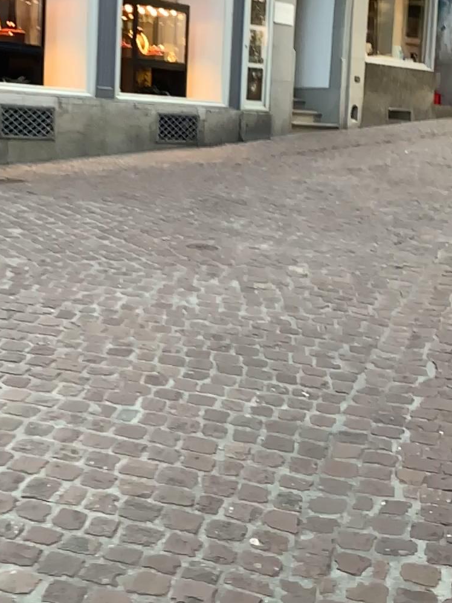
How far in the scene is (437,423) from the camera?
3318 millimetres

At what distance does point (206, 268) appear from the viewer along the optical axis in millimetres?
4992

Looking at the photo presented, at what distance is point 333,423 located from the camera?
330 cm

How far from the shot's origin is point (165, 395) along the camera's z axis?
3.36 meters

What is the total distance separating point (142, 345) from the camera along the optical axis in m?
3.81

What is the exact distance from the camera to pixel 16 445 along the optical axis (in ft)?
9.42

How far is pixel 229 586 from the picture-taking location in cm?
232

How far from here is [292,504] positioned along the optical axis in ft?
8.96

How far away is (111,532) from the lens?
248 centimetres
